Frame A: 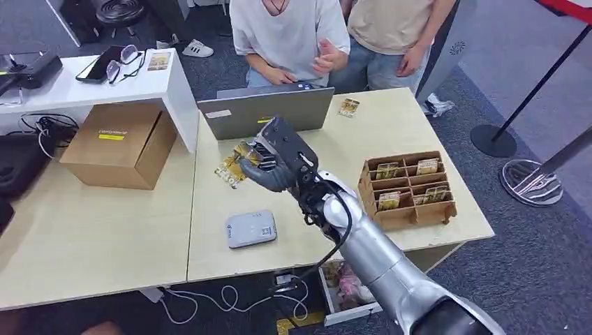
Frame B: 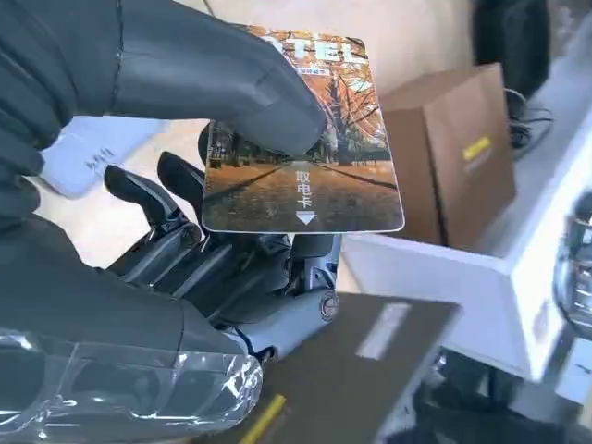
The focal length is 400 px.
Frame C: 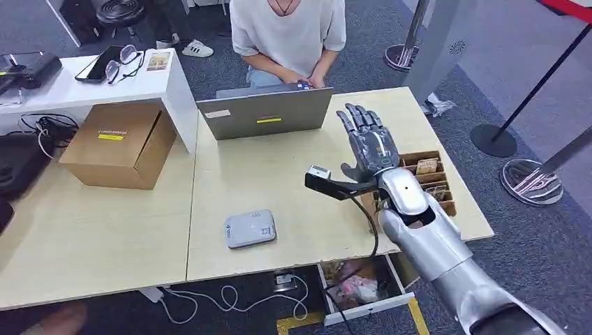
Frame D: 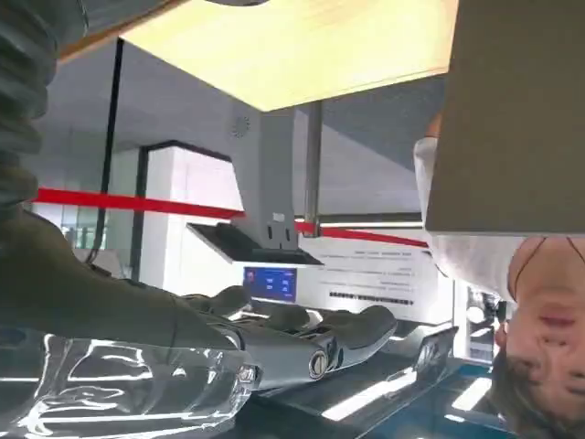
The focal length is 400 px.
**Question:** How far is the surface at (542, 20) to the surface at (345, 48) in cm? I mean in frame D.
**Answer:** Roughly 23.5 cm in a straight line.

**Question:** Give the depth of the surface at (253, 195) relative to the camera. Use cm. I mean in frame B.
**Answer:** It's about 11.2 cm away.

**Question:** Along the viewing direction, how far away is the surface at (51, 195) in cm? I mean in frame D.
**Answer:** It's about 131.9 cm away.

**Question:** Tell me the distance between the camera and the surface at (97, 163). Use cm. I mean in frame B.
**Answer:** 32.9 cm or so.

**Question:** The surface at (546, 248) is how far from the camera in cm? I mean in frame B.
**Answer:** About 42.2 cm from the camera.

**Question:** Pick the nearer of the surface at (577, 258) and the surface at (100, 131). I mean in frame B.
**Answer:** The surface at (100, 131) is the nearer one.

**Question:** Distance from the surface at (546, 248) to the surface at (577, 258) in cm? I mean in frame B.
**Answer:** The distance is about 9.0 cm.

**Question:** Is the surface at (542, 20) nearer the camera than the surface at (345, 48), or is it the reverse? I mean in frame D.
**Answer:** The surface at (542, 20).

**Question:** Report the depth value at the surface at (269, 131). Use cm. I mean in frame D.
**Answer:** Somewhere near 172.3 cm.

